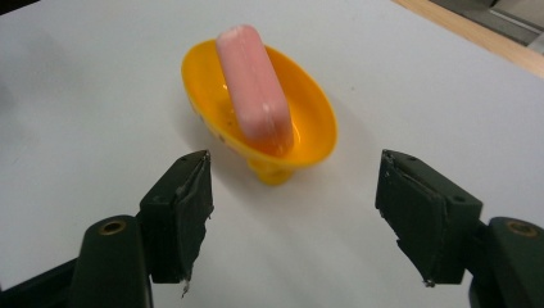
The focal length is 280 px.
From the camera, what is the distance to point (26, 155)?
0.23m

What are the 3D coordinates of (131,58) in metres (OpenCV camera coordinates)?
(-0.144, -0.098, 0.285)

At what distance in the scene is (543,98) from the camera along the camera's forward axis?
0.773 ft

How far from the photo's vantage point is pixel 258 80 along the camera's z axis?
0.16 m

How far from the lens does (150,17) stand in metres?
0.32

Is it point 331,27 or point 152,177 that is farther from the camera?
point 331,27

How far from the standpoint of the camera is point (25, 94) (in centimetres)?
26.7

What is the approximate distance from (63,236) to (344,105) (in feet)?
0.78

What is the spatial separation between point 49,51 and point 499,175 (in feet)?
1.42

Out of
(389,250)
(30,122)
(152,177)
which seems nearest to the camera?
(389,250)

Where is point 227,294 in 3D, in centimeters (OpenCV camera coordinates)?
(-2.7, 8.8, 17.3)

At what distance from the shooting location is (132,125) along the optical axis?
0.24 meters

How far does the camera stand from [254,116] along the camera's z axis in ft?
0.50

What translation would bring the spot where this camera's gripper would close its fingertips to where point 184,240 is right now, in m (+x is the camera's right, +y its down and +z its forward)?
(-0.031, 0.016, -0.040)

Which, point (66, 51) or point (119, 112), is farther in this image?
point (66, 51)

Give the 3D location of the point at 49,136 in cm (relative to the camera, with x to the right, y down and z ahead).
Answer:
(-19.2, -1.5, 24.0)

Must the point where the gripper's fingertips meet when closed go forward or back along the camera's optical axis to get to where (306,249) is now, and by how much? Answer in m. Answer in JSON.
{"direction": "forward", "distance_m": 0.071}

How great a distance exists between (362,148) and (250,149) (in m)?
0.10

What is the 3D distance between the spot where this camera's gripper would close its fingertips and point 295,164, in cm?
4.5

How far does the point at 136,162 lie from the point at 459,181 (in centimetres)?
24.7

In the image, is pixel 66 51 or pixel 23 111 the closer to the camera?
pixel 23 111

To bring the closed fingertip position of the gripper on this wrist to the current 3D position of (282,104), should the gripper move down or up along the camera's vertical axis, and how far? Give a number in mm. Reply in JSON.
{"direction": "up", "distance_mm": 34}

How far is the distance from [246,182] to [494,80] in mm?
238

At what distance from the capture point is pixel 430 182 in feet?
0.25

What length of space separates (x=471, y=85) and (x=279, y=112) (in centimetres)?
20.1

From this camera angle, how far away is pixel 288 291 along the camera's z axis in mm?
172

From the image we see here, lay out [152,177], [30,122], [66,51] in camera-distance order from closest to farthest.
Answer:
[152,177], [30,122], [66,51]
